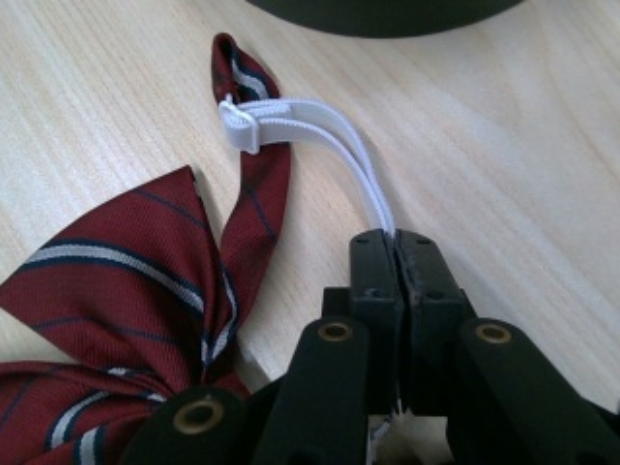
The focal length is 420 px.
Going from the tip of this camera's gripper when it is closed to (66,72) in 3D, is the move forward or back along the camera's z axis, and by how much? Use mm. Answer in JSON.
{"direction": "forward", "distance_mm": 22}

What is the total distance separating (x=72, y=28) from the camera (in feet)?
0.444

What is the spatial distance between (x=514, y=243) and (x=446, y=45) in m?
0.060

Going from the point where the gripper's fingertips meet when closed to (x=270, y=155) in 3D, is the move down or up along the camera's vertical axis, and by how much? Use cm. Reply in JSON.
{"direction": "up", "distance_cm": 2.8}

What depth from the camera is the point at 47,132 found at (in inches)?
5.15

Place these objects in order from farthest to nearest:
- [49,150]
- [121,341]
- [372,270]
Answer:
[49,150] > [121,341] > [372,270]

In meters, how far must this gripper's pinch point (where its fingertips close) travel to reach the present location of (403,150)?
0.031

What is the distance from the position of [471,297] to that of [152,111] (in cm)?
10.5

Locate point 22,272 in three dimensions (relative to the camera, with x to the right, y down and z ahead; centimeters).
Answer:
(-7.3, 1.0, 11.4)

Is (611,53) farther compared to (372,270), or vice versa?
(611,53)

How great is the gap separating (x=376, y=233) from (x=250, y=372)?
1.94 inches

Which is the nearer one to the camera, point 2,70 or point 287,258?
point 287,258

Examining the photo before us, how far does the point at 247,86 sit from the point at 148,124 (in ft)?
0.103

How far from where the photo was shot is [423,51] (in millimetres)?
120

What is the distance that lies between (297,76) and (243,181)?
35 mm

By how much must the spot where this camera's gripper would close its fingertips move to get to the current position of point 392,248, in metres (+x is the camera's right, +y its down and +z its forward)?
(-0.001, -0.003, -0.021)

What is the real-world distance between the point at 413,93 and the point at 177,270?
82 mm

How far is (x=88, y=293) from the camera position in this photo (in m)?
0.109

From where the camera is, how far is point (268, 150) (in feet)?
0.391

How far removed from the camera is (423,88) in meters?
0.118

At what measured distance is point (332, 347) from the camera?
6.6cm

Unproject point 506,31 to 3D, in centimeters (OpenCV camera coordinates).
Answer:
(5.7, -5.8, 11.7)

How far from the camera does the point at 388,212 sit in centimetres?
11.2

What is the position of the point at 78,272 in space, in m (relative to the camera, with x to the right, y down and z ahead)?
(-0.057, 0.010, 0.110)

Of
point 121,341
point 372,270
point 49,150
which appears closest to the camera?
point 372,270

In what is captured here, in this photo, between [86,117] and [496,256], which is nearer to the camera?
[496,256]

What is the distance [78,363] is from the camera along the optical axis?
0.385 feet
